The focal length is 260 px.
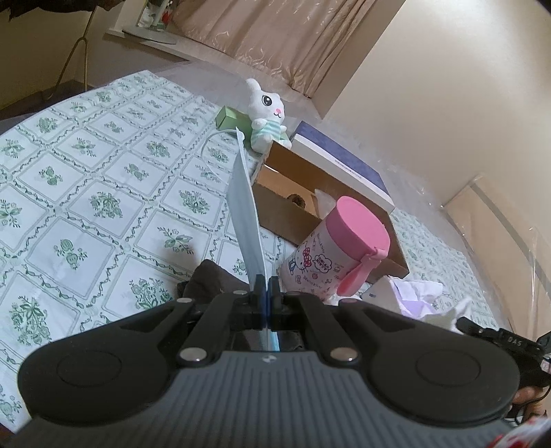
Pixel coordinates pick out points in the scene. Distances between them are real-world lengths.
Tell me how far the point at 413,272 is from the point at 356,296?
0.305 m

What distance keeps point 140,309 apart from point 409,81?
1.658 meters

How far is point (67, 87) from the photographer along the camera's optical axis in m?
1.110

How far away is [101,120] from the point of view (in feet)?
1.217

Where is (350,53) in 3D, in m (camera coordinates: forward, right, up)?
(1.425, 0.557, 1.123)

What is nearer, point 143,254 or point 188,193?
point 143,254

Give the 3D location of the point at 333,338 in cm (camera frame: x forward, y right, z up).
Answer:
(6.4, 1.8, -3.3)

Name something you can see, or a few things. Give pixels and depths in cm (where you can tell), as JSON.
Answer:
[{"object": "small green box", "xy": [231, 116], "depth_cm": 58.7}, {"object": "pink-lidded cup", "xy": [336, 255], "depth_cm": 29.3}, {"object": "blue face mask", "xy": [244, 213]}, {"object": "green-patterned cover", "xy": [86, 206], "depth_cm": 25.4}, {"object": "dark cloth", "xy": [210, 279], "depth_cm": 24.3}, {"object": "flat purple-and-white box", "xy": [341, 165], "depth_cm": 68.6}]

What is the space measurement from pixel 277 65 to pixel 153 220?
2032 millimetres

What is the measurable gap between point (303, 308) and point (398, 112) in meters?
1.629

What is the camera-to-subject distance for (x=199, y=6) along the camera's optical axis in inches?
59.29

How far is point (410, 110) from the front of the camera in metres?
1.321

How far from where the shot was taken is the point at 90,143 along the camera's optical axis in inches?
12.75

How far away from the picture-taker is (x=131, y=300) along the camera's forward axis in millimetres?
217

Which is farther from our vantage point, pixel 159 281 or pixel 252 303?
pixel 159 281

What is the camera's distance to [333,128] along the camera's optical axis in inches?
52.04

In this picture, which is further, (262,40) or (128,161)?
(262,40)

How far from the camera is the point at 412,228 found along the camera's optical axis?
0.821 metres
